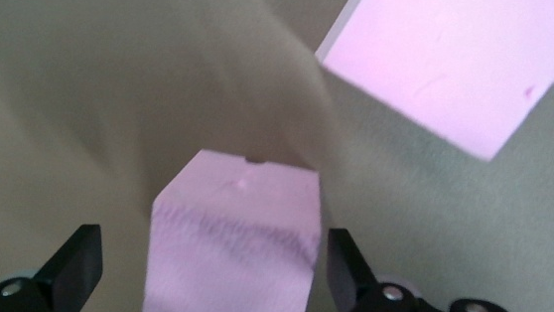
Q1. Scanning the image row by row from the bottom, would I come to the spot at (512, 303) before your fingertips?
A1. yes

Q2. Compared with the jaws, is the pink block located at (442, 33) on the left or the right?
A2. right

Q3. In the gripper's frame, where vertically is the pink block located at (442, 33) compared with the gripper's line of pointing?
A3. up: 8.7cm

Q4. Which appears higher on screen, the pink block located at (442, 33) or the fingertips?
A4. the pink block located at (442, 33)

